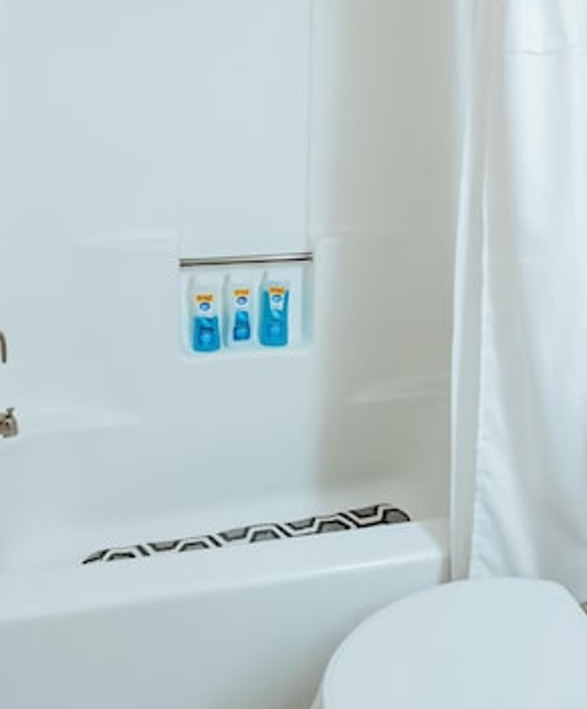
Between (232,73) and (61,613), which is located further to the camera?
(232,73)

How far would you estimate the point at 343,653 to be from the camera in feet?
3.93

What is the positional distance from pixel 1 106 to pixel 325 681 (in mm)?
1594

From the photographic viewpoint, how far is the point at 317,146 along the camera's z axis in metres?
2.22

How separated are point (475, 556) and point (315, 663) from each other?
37 cm

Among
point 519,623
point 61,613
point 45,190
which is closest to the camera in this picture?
point 519,623

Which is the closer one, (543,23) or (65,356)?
(543,23)

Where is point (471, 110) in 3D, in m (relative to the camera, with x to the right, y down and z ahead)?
(0.34, -0.47, 1.55)

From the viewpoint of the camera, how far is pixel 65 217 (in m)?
2.13

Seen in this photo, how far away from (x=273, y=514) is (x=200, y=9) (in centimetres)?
137

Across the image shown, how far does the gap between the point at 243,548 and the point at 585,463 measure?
0.66 meters

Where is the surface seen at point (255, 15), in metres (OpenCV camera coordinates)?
(-0.10, -0.89, 2.13)

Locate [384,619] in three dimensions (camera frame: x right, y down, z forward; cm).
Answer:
(14, 40, 126)

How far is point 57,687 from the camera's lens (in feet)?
4.88

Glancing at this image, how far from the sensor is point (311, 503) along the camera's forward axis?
2364 millimetres

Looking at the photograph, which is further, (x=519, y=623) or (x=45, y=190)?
(x=45, y=190)

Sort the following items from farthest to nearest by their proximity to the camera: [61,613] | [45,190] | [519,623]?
[45,190] → [61,613] → [519,623]

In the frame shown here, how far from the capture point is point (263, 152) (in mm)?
2201

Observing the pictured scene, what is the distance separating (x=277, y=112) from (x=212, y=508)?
43.1 inches

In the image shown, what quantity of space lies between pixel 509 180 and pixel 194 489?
1.27 m

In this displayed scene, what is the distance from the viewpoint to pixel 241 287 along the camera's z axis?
225 cm

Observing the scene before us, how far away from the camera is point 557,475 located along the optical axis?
1504mm

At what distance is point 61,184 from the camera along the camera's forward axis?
2.11m
